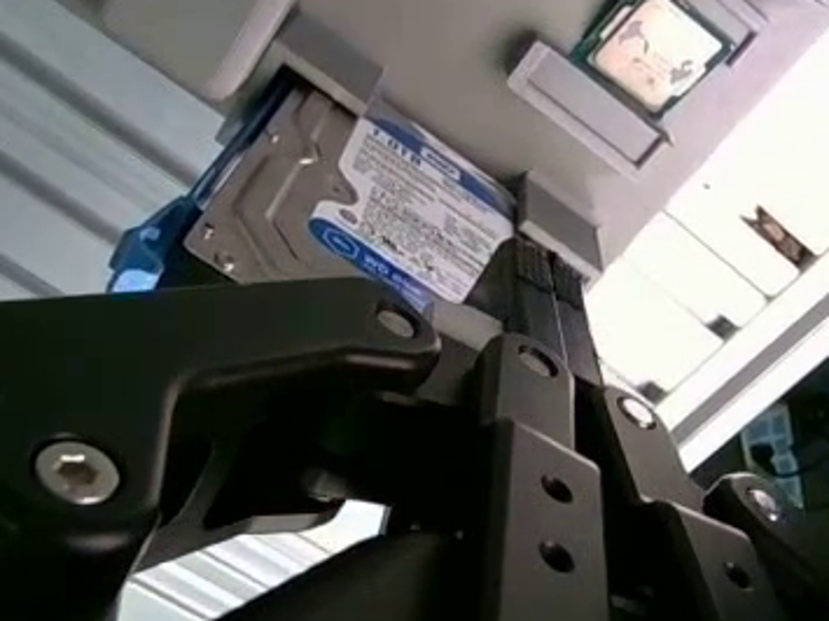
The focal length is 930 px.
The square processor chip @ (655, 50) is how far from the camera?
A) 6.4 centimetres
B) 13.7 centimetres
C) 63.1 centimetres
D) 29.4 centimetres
D
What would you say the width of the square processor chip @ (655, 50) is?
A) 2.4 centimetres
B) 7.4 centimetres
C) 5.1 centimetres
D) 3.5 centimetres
D
